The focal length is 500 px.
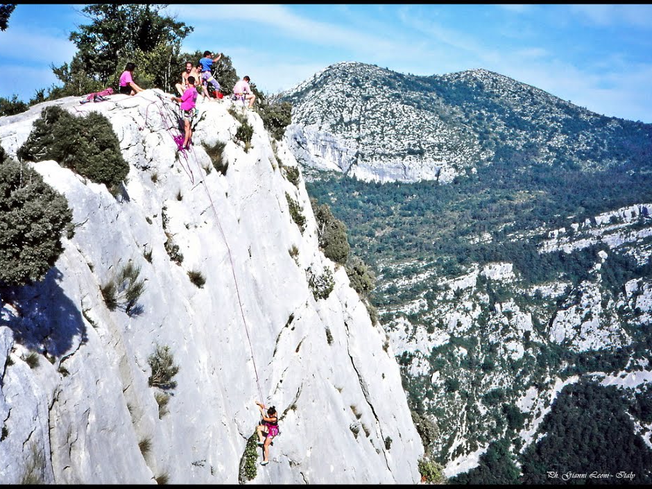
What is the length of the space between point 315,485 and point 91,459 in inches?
403

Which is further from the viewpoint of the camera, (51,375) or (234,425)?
(234,425)

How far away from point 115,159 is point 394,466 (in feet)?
69.6

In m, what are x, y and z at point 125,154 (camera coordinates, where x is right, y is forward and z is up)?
(-5.59, 13.83, 2.52)

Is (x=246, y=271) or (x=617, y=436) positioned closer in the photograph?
(x=246, y=271)

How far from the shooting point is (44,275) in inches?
360

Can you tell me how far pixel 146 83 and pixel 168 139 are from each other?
4.91 metres

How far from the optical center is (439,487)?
28.1 metres

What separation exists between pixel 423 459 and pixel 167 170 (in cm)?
2579

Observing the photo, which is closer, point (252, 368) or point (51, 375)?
point (51, 375)

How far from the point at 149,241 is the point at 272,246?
23.5ft

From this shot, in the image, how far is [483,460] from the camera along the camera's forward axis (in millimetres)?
76828

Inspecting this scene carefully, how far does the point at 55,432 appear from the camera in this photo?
921 centimetres

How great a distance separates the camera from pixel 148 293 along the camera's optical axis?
41.5 feet

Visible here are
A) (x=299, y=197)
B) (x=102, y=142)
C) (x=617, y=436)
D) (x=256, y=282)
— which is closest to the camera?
(x=102, y=142)

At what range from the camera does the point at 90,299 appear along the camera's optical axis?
1087cm

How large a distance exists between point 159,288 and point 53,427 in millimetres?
4583

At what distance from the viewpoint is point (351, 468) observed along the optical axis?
20.8 metres

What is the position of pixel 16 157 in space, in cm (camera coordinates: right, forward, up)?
(-701, 1122, 197)

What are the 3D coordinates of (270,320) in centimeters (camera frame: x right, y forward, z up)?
(-213, 1885, -290)

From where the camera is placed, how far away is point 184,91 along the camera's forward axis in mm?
17331

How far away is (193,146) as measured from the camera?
1679 cm

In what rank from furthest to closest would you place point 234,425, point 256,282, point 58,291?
1. point 256,282
2. point 234,425
3. point 58,291
